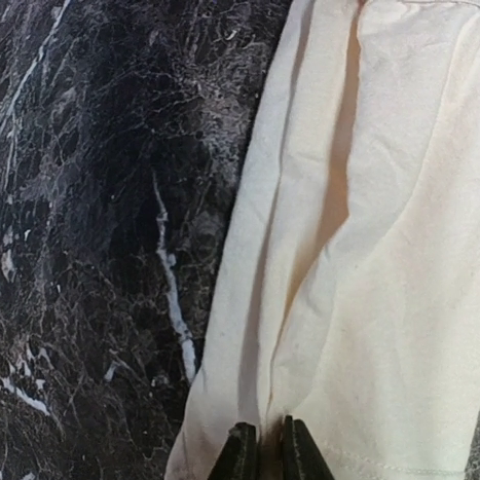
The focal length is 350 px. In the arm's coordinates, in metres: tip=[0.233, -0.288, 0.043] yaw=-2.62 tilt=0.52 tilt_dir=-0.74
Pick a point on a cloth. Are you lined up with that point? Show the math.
Cloth: pixel (356, 298)
Where the gripper would land: (277, 415)
Offset right in the image ≈ 0.026 m
Offset up in the image ≈ 0.038 m
Image right, in the arm's axes = (cos(yaw), sin(yaw)) = (cos(-2.62), sin(-2.62)) = (-0.867, -0.498)
Image up, in the arm's axes = (-sin(yaw), cos(yaw)) = (0.498, -0.867)
Move = offset right × image right + offset up × image up = 0.026 × (-0.867, -0.498) + 0.038 × (0.498, -0.867) = (-0.004, -0.046) m
Target = tip + move = (0.233, -0.288) + (-0.004, -0.046) = (0.229, -0.334) m
Distance to move = √((-0.004)² + (-0.046)²) = 0.046 m
Lined up (within 0.02 m)? 0.046 ≥ 0.02, so no
